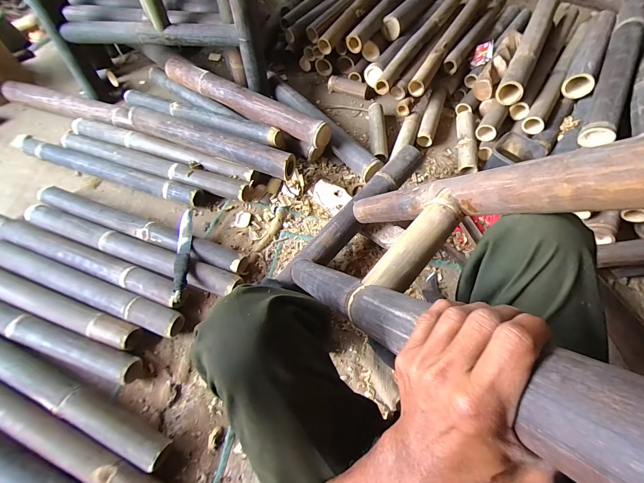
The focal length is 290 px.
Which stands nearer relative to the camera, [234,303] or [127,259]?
[234,303]

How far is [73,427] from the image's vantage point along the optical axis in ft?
1.925

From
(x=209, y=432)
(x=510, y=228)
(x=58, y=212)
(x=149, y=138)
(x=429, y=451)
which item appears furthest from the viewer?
(x=149, y=138)

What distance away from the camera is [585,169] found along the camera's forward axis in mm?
269

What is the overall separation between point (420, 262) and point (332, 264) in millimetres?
398

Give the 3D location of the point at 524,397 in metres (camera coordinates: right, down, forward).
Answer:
(0.116, 0.090, 0.169)

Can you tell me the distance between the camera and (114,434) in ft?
1.818

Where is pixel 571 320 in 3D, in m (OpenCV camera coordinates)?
(0.269, 0.085, 0.318)

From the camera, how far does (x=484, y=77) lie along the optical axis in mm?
937

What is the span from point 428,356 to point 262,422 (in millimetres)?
153

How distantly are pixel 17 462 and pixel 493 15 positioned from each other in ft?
6.075

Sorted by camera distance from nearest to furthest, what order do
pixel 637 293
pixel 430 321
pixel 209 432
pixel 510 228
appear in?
pixel 430 321 → pixel 510 228 → pixel 209 432 → pixel 637 293

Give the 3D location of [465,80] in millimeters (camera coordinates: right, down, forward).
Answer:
(494, -553, 1011)

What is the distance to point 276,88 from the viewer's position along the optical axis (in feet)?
3.371

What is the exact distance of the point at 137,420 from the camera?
1.945 ft

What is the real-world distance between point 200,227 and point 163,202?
154 mm

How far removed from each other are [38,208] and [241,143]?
57.3 cm

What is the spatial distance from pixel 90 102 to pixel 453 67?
3.939 ft

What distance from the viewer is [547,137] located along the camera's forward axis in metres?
0.823

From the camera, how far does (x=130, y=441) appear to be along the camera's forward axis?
55.9cm

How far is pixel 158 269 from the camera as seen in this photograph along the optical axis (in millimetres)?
754

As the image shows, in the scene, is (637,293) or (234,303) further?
(637,293)
